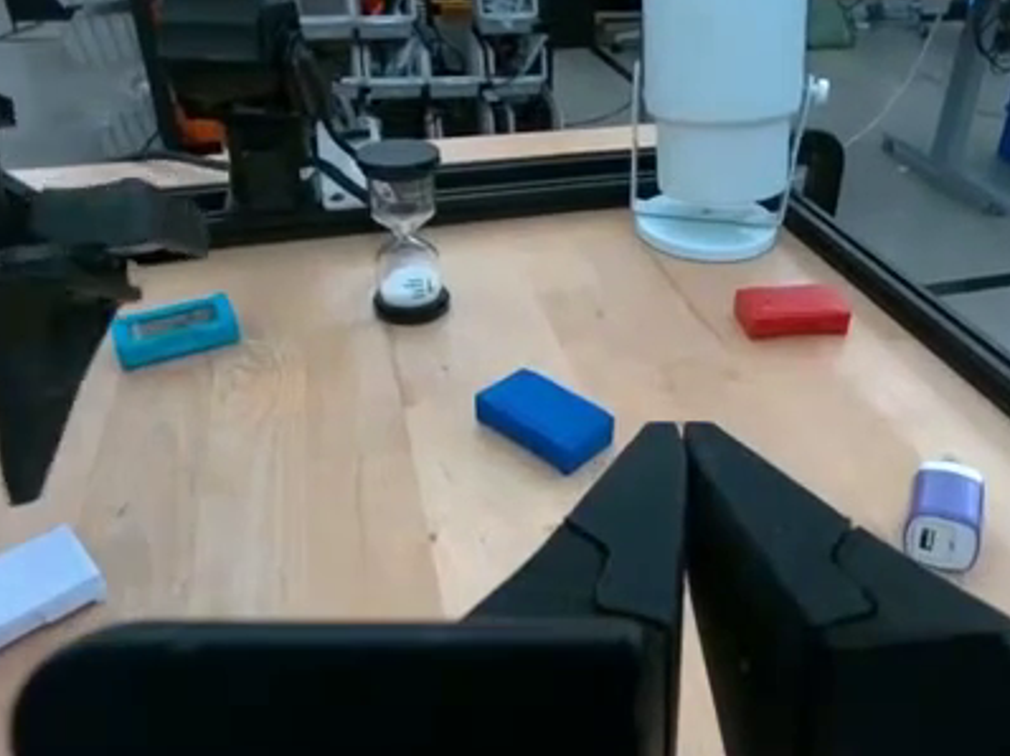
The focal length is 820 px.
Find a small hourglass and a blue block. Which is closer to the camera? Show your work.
Small hourglass: at (399, 161), depth: about 44.9 cm
Blue block: at (551, 422), depth: about 39.0 cm
Compare the depths: 39.0 < 44.9
Closer to the camera: blue block
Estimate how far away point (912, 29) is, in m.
4.568
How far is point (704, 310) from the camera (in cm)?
51.4
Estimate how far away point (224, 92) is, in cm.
51.9
